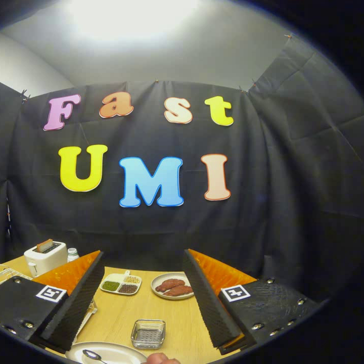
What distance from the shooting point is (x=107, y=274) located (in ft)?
1.899

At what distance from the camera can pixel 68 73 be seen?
4.417 ft

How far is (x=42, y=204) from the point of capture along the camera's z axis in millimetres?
710

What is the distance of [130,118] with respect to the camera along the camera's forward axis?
86.6 centimetres

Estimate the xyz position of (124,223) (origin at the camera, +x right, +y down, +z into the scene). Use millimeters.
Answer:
(-297, 251, 812)

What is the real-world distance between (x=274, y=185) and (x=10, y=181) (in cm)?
168.7

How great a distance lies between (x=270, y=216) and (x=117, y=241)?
0.904m

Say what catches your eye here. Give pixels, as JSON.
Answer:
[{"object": "plate", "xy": [117, 349]}, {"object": "counter", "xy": [132, 318]}]

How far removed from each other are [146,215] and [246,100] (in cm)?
114.1

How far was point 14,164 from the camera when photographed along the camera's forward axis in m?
0.669

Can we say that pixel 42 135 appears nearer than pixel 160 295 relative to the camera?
No

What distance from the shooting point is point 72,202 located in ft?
2.489

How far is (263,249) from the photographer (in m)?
0.876

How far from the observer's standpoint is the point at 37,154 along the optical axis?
2.382ft

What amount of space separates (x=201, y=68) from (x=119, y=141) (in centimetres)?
138.2

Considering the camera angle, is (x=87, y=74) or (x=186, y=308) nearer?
(x=186, y=308)

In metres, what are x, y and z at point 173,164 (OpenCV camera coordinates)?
(-0.045, -0.108, 0.888)

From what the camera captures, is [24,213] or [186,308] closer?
[186,308]
